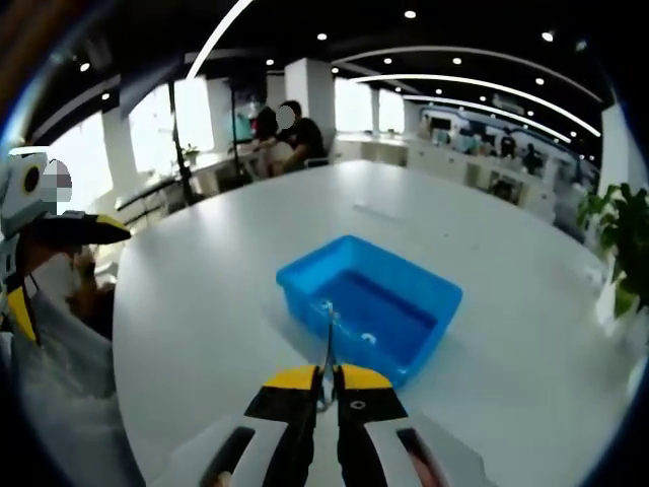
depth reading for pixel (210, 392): 16.2 cm
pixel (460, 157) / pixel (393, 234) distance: 224.4 cm
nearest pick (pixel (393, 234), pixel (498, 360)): Pixel (498, 360)
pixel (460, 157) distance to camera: 184.6 cm
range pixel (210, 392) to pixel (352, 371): 16.8 cm
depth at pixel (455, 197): 61.4 cm
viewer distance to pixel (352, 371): 9.1 cm
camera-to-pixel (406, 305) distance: 25.3 cm
